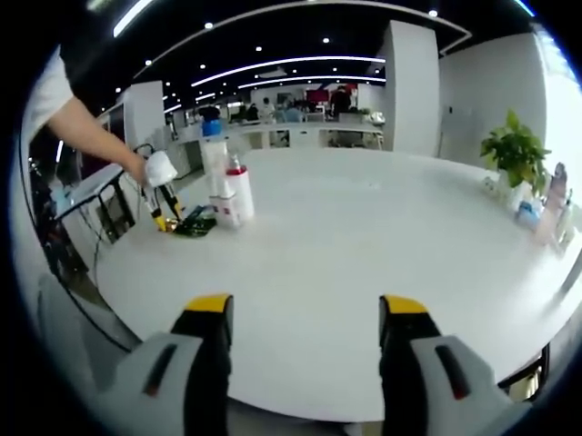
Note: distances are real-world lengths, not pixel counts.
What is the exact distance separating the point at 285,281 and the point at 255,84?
568.4cm

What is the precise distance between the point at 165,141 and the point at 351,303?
13.587ft

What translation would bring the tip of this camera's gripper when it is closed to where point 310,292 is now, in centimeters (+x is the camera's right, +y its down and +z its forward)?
(-0.2, 5.9, 12.8)

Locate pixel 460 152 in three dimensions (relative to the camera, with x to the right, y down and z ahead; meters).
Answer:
(2.432, -0.938, 2.082)

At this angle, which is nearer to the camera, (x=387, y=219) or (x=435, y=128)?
(x=387, y=219)

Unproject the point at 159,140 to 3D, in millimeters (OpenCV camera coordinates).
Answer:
(-2910, -1458, 2800)

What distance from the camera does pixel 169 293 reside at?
0.782 feet

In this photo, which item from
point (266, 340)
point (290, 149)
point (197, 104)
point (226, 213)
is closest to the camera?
point (266, 340)

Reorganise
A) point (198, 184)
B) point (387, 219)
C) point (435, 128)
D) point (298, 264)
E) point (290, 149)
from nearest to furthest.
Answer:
point (298, 264)
point (387, 219)
point (198, 184)
point (290, 149)
point (435, 128)

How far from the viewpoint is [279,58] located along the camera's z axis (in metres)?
3.533

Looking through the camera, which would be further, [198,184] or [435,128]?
[435,128]

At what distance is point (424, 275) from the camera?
257mm

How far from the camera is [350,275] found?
27.8cm

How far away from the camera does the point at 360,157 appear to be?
2.932 feet

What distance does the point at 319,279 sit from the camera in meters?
0.277

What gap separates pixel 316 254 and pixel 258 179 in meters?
0.438

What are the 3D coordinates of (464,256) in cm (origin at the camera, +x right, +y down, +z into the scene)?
(32.5, 9.0, 27.4)

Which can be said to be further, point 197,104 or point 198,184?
point 197,104

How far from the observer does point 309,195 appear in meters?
0.527

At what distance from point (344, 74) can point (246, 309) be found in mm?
6002

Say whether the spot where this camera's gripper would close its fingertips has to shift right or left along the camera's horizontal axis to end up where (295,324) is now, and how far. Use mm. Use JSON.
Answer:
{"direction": "left", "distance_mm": 22}

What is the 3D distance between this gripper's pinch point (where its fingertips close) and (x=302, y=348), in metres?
0.118

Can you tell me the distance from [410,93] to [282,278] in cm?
281.8

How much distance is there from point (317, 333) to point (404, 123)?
2810 millimetres

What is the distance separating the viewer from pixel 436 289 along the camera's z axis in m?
0.228

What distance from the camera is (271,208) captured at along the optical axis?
0.476m

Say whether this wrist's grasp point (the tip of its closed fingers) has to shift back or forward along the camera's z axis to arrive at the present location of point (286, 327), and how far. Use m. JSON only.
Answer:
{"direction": "forward", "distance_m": 0.080}
